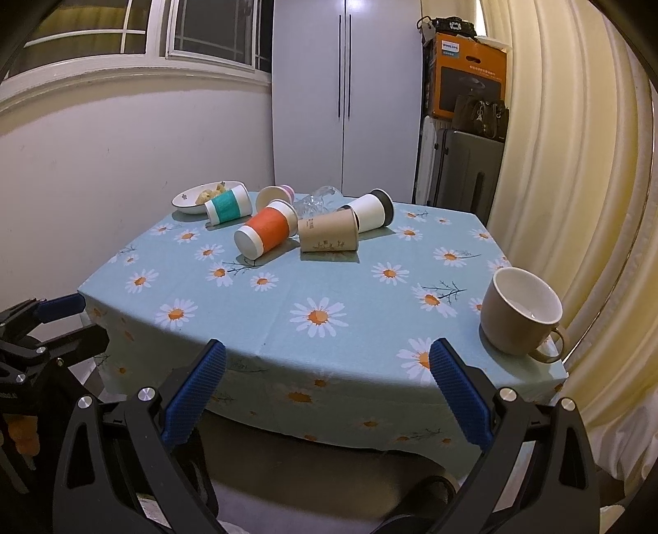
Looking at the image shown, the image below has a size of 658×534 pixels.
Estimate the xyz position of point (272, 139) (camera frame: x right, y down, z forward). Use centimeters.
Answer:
(-37.8, -96.0, 159.9)

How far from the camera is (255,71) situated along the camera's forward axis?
116.6 cm

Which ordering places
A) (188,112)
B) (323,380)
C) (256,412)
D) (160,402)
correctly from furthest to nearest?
(188,112) > (256,412) > (323,380) > (160,402)

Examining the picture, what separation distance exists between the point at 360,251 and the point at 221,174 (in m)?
1.08

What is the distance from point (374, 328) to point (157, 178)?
94.3 cm

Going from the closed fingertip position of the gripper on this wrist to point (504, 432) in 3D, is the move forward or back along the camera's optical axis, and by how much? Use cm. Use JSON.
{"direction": "back", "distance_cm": 8.2}

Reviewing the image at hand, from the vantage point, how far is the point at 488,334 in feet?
0.78

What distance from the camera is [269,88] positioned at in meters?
1.39

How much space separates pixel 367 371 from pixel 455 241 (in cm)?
34.6

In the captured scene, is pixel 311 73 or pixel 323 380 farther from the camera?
pixel 311 73

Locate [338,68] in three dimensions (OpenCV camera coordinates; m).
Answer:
(0.082, -1.316, 1.226)

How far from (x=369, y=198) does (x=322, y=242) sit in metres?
0.14

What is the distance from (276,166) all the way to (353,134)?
23.46 inches

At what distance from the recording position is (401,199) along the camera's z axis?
5.476ft

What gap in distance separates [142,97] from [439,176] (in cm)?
140.3

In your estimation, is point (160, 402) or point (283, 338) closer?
point (160, 402)

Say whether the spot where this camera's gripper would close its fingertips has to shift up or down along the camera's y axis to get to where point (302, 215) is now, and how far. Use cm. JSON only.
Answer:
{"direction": "up", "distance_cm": 13.8}

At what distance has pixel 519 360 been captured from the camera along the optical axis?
8.59 inches

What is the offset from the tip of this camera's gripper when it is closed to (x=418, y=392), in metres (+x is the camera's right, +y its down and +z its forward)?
(0.089, 0.080, 0.087)

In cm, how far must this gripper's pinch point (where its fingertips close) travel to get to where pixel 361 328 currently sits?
15.3

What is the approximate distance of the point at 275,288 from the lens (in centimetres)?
33.2

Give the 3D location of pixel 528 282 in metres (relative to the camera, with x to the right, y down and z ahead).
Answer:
(0.256, 0.012, 0.243)

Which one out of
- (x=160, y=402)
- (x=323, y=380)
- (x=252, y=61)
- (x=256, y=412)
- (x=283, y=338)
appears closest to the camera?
(x=160, y=402)

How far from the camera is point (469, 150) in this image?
3.140ft

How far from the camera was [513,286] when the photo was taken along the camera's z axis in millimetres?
258

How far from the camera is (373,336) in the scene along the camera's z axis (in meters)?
0.27

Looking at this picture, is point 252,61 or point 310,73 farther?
point 310,73
